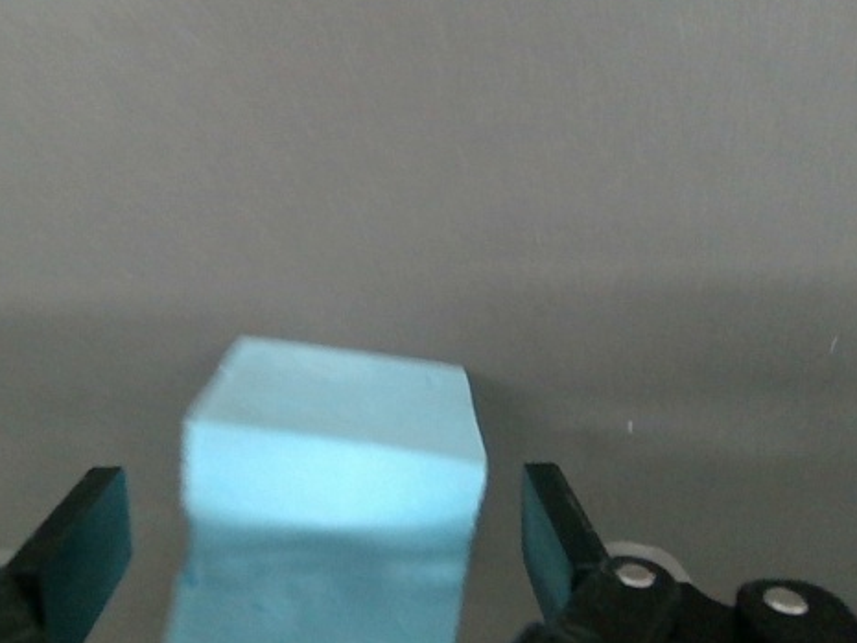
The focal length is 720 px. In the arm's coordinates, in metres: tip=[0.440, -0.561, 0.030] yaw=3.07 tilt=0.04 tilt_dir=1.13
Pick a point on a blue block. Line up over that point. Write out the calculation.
Blue block: at (332, 503)
Where the gripper would land: (327, 515)
Error right in the image ~ 0.003 m
Error up in the image ~ 0.012 m
Image right, in the arm's axes = (cos(yaw), sin(yaw)) = (cos(3.07), sin(3.07)) = (-0.997, 0.072)
Image up, in the arm's axes = (-sin(yaw), cos(yaw)) = (-0.072, -0.997)
Move = error right * image right + error up * image up = 0.003 * (-0.997, 0.072) + 0.012 * (-0.072, -0.997) = (-0.004, -0.012) m
Target = tip + move = (0.440, -0.561) + (-0.004, -0.012) = (0.436, -0.573) m
Distance to move = sqrt((-0.004)**2 + (-0.012)**2) = 0.013 m
Lined up to begin with (within 0.02 m)? 0.013 < 0.02, so yes
